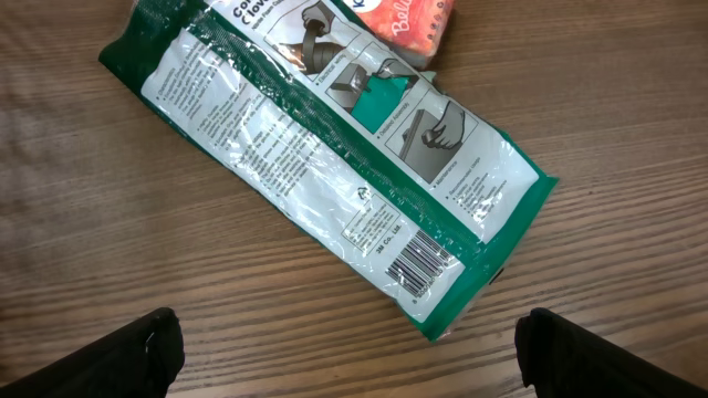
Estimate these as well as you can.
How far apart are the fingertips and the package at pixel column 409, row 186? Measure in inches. About 5.5 in
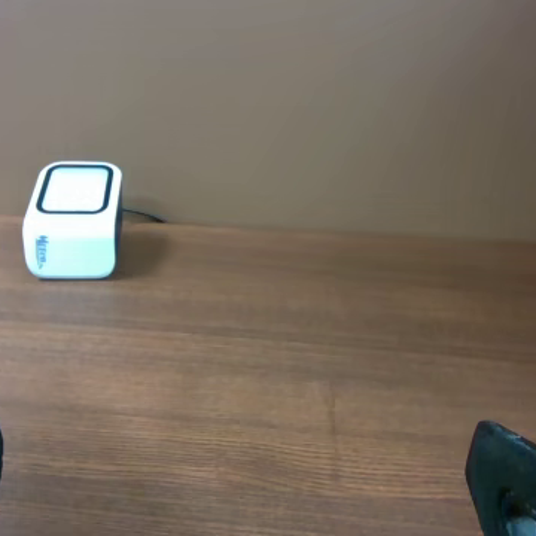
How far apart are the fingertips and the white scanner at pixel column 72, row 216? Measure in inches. About 16.8 in
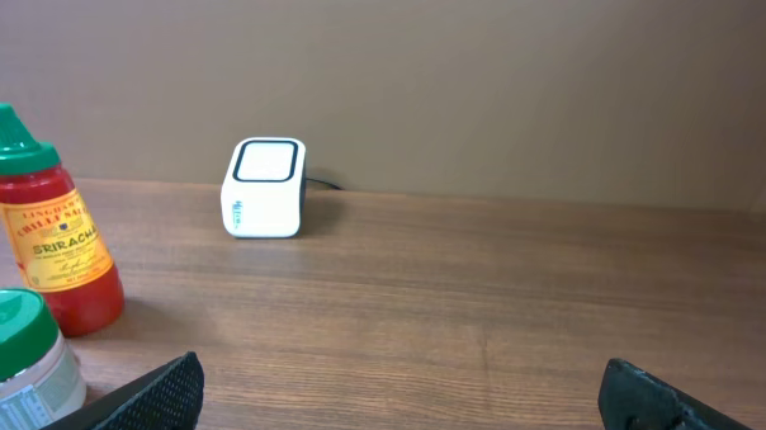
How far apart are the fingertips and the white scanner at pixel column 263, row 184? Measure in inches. About 16.8 in
